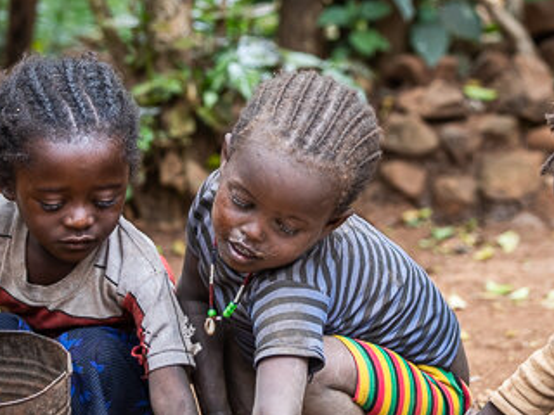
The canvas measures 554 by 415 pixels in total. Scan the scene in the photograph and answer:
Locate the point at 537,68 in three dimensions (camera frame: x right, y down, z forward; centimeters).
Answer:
(137, -74, 629)

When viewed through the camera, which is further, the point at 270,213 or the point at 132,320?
the point at 132,320

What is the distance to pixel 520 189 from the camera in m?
6.00

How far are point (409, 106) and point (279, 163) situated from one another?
142 inches

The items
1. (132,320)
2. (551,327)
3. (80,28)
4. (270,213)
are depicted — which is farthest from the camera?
(80,28)

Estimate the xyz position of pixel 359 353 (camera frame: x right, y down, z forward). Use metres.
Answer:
(0.20, 0.36, 2.95)

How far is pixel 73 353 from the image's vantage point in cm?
315

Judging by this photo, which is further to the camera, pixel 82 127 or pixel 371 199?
pixel 371 199

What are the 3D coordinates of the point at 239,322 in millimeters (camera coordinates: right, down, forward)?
(-93, 289, 3038)

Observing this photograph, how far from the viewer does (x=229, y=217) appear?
275 centimetres

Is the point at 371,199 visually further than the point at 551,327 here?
Yes

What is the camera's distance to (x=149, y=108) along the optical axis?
5.74 metres

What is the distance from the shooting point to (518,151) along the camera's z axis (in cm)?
611

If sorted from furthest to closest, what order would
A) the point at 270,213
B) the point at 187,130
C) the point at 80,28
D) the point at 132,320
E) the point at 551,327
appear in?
the point at 80,28 → the point at 187,130 → the point at 551,327 → the point at 132,320 → the point at 270,213

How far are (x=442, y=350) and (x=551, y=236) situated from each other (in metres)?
2.76

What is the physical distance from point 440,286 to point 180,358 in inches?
99.4

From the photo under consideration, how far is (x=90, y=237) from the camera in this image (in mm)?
2969

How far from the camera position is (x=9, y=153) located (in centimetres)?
298

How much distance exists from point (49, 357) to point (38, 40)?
537 centimetres

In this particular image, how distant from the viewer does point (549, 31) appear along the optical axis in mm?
6614

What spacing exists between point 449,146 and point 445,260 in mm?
736

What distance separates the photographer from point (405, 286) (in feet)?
10.1

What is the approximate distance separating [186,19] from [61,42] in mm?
2732
